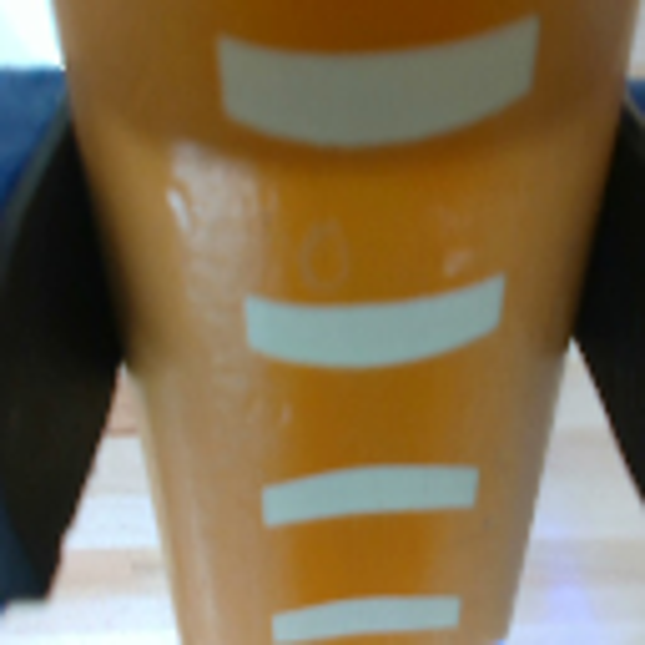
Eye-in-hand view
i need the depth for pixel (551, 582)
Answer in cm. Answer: Roughly 40.4 centimeters
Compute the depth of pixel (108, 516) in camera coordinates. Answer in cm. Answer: Roughly 37.2 centimeters
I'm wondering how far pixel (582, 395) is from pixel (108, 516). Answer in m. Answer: Roughly 0.270 meters
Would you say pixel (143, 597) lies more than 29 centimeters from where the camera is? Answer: Yep
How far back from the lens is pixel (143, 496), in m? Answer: Roughly 0.361 meters
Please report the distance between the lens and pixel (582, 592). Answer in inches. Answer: Roughly 16.1 inches
